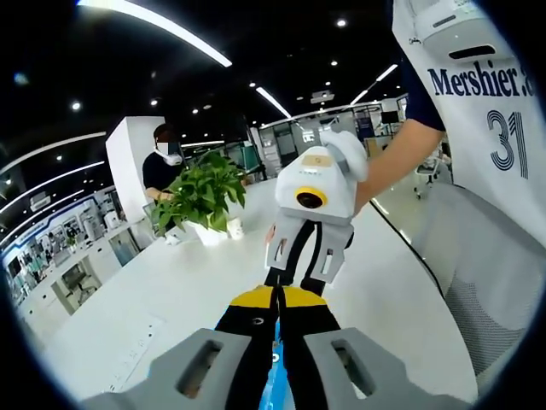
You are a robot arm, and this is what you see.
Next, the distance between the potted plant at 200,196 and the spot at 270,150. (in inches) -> Around 198.0 inches.
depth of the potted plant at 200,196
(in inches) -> Around 21.2 inches.
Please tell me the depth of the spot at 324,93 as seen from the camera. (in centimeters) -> Around 437.5 centimeters.
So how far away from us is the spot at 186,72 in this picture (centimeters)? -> Around 209.5 centimeters.
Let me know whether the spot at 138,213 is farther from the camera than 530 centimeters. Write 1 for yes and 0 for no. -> 0
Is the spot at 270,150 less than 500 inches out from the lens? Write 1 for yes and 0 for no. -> 1
